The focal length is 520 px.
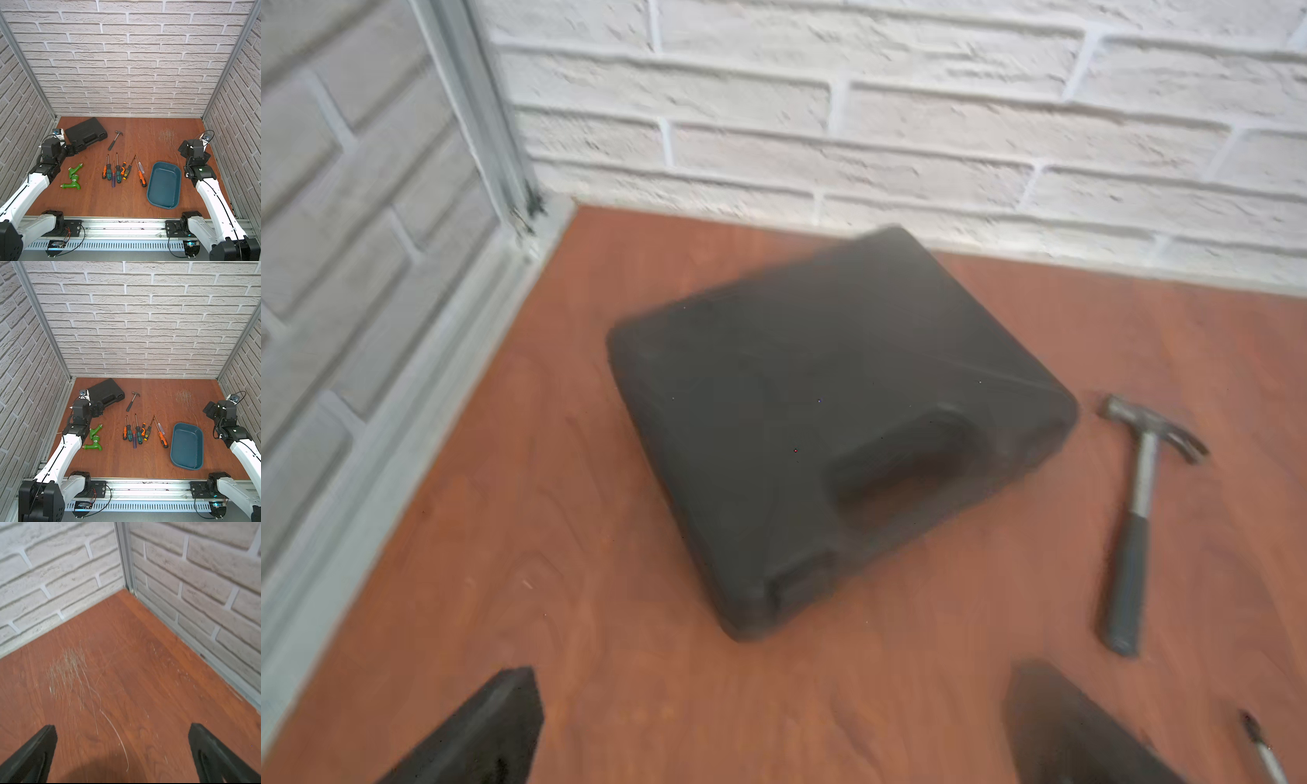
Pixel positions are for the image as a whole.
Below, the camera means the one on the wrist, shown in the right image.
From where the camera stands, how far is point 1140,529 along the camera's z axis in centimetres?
32.4

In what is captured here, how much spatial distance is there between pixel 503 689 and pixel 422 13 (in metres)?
0.476

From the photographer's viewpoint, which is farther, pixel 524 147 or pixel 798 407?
pixel 524 147

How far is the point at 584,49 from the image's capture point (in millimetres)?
426

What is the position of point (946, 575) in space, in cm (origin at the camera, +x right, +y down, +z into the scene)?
(9.5, 10.0, 31.1)

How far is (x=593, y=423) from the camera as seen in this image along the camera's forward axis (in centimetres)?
36.5

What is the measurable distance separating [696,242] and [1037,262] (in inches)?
12.36

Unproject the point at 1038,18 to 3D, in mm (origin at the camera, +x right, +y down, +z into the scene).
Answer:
(186, -255, 373)

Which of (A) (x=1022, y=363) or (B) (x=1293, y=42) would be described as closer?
(A) (x=1022, y=363)

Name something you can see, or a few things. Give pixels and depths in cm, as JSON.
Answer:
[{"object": "black moulded plastic tool case", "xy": [816, 421], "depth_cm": 28.8}]

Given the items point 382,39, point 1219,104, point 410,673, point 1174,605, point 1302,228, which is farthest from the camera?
point 1302,228

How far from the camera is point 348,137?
1.105ft

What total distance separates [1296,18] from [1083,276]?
0.672 ft

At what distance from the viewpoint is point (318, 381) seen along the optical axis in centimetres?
34.0

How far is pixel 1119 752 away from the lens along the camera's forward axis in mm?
70

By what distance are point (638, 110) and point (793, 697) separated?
446 millimetres

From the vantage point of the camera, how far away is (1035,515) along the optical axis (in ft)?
1.096

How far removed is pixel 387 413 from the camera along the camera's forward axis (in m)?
0.390
